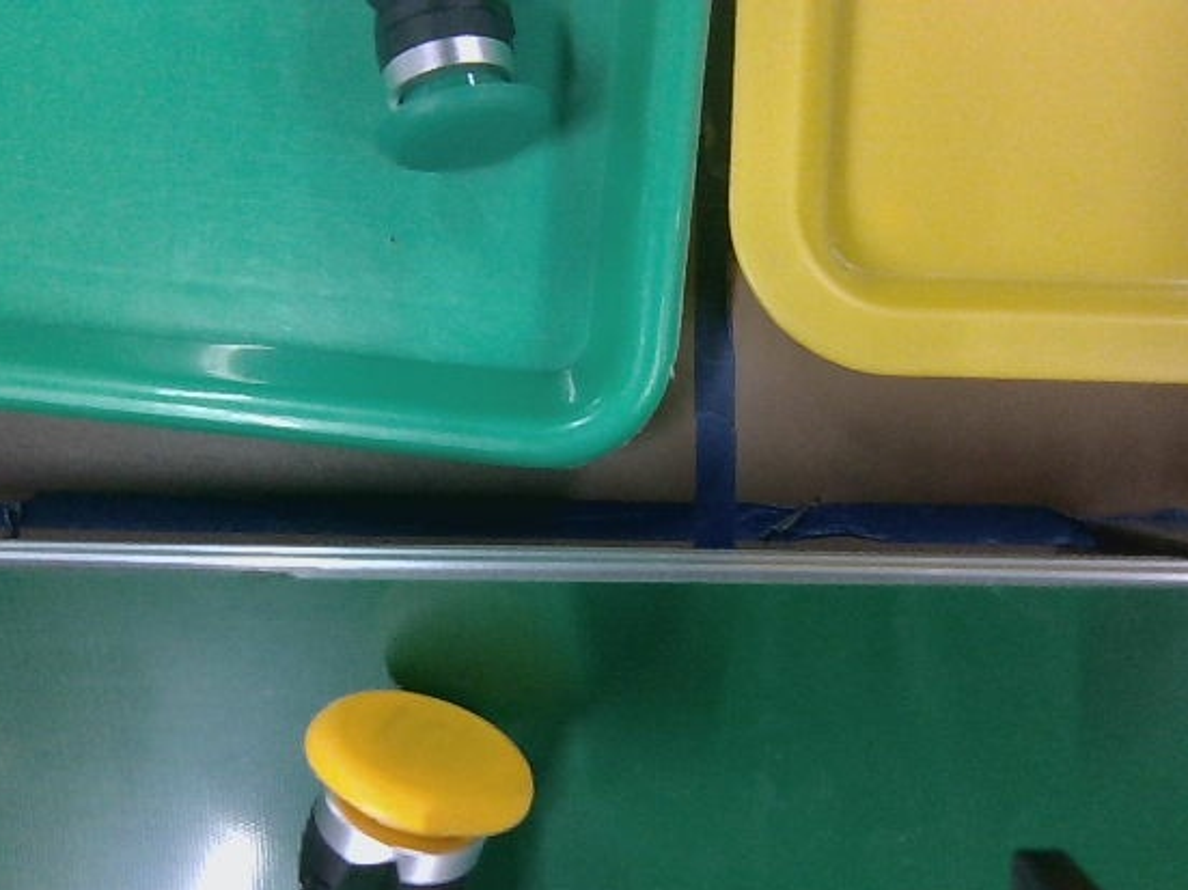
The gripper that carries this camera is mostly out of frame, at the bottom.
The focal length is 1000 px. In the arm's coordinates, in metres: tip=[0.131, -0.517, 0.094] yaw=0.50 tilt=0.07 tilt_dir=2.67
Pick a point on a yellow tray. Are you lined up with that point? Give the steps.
Yellow tray: pixel (1001, 188)
Spot straight below the gripper: (694, 815)
Offset right in the image ≈ 0.075 m
Offset up in the image ≈ 0.129 m
Image right, in the arm's axes = (cos(yaw), sin(yaw)) = (cos(0.50), sin(0.50)) = (0.878, 0.479)
Image up, in the arm's axes = (-sin(yaw), cos(yaw)) = (-0.479, 0.878)
Move = offset right · image right + offset up · image up = 0.075 · (0.878, 0.479) + 0.129 · (-0.479, 0.878) = (0.004, 0.149) m
Goal = tip + move = (0.131, -0.517) + (0.004, 0.149) = (0.135, -0.368) m
Length of the move = √(0.004² + 0.149²) = 0.149 m
Lined up (within 0.02 m)? 0.149 ≥ 0.02, so no
